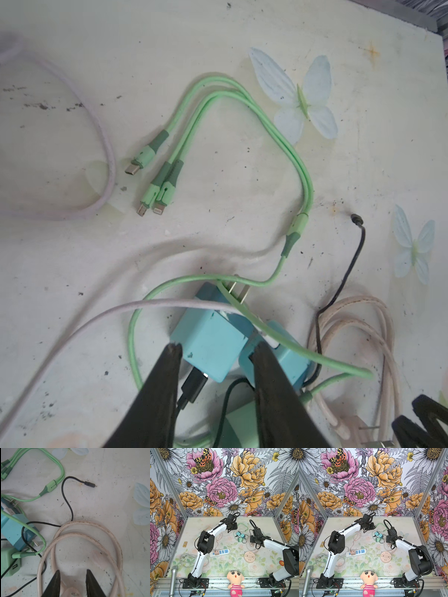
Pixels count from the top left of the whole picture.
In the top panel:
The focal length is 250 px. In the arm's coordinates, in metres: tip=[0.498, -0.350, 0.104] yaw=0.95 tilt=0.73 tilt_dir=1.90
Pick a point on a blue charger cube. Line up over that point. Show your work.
Blue charger cube: pixel (209, 341)
Going straight down, the gripper lands at: (156, 309)
Error right in the image ≈ 0.027 m
Error up in the image ≈ -0.016 m
Image right, in the arm's axes = (cos(yaw), sin(yaw)) = (cos(0.95), sin(0.95)) = (0.582, 0.813)
Image up, in the arm's axes = (-sin(yaw), cos(yaw)) = (-0.813, 0.582)
Move = error right × image right + error up × image up = 0.027 × (0.582, 0.813) + (-0.016) × (-0.813, 0.582) = (0.029, 0.013) m
New position = tip + move = (0.498, -0.350) + (0.029, 0.013) = (0.527, -0.337) m
Length of the move = √(0.029² + 0.013²) = 0.032 m
Lined up before the move (within 0.02 m)? 0.032 ≥ 0.02, so no
